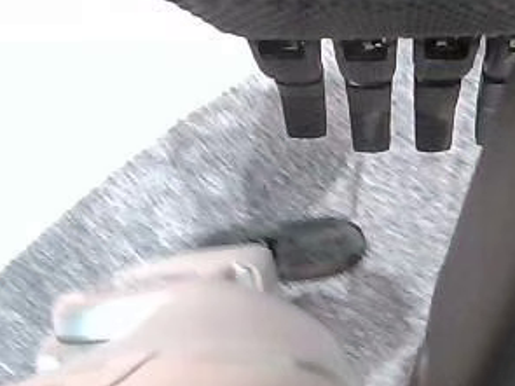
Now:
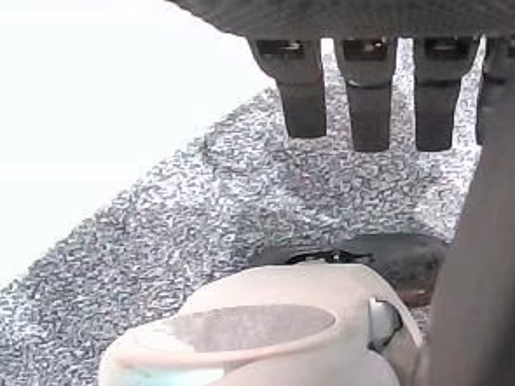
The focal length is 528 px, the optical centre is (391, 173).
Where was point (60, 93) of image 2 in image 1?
[25, 119]
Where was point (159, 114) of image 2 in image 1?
[111, 134]
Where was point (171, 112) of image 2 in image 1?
[122, 132]
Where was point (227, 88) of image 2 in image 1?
[169, 109]
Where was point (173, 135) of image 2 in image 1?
[124, 151]
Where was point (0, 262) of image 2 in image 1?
out of view
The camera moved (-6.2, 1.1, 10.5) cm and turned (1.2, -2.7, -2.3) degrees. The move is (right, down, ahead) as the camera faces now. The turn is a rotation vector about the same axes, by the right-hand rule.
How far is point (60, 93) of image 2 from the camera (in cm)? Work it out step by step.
In image 1: (25, 119)
Lens distortion: small
Corrected for the turn = (25, 119) rotated by (-1.2, 2.7, 2.3) degrees = (64, 118)
Shift in y = 118 - 93 = 25 px
Pixels from centre = 118 - 173 = -55 px
Depth = (focal length × move down - pixels from centre × move ahead) / shift = (528 × 1.1 - (-55) × 10.5) / 25 = (580.8 - (-577.5)) / 25 = 1158.3 / 25 = 46.3 cm
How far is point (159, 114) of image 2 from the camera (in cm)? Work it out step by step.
In image 1: (111, 134)
Lens distortion: small
Corrected for the turn = (111, 134) rotated by (-1.2, 2.7, 2.3) degrees = (144, 135)
Shift in y = 135 - 114 = 21 px
Pixels from centre = 135 - 173 = -38 px
Depth = (focal length × move down - pixels from centre × move ahead) / shift = (528 × 1.1 - (-38) × 10.5) / 21 = (580.8 - (-399)) / 21 = 979.8 / 21 = 46.7 cm
